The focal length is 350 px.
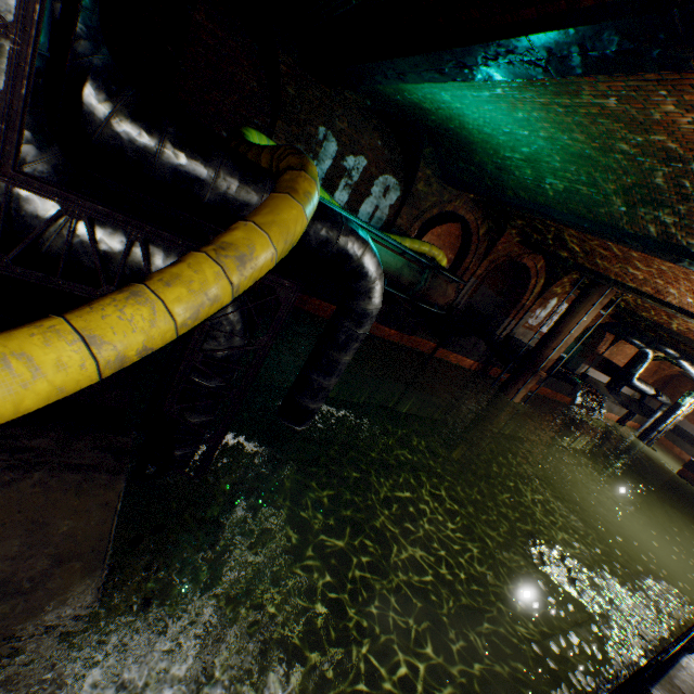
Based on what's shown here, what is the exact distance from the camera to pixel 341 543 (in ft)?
31.2

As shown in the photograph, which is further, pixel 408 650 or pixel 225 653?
pixel 408 650

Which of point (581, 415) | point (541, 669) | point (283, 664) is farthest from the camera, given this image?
point (581, 415)

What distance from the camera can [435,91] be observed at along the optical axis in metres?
6.12

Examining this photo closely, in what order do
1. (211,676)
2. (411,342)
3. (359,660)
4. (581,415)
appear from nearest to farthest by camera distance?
(211,676) < (359,660) < (411,342) < (581,415)

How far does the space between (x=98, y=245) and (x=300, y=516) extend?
8.94m

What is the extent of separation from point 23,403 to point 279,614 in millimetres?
7710

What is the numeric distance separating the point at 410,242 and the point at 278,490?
28.9 ft

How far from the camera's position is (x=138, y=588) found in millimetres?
4863

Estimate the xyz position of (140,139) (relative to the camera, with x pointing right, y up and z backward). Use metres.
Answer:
(-1.82, 1.83, -3.06)

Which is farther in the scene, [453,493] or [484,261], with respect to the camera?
[484,261]

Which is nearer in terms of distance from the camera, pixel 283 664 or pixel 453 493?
pixel 283 664

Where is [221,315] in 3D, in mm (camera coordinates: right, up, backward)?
(-1156, 295, -3203)

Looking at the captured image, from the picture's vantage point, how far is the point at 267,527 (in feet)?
28.9

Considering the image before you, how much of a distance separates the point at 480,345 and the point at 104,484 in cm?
1498

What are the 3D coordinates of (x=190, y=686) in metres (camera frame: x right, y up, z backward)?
(-2.47, -5.37, -5.48)

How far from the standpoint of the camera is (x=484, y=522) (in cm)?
1392

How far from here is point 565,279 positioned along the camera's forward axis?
652 inches

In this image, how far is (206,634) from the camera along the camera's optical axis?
622 cm

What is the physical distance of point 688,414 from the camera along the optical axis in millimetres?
30531

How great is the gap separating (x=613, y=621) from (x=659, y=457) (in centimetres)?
2505

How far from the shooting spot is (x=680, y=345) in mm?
16562

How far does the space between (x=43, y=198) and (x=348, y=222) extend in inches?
117
